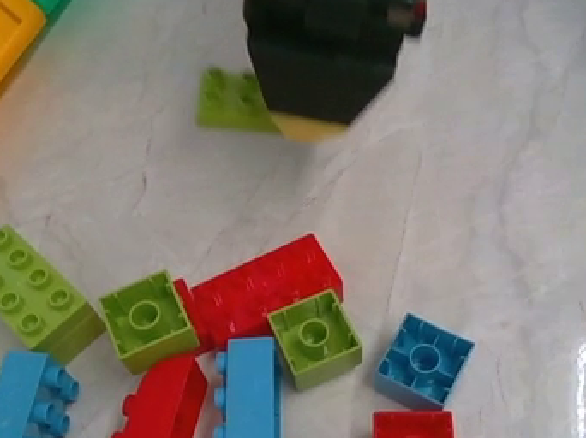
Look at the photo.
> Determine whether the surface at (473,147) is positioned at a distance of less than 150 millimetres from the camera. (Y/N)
N
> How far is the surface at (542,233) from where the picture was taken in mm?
approx. 332 millimetres
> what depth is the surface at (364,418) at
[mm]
approx. 285 millimetres
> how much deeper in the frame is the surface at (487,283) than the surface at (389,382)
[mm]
approx. 45 millimetres
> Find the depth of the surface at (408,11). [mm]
approx. 242 millimetres
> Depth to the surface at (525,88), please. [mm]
approx. 388 millimetres
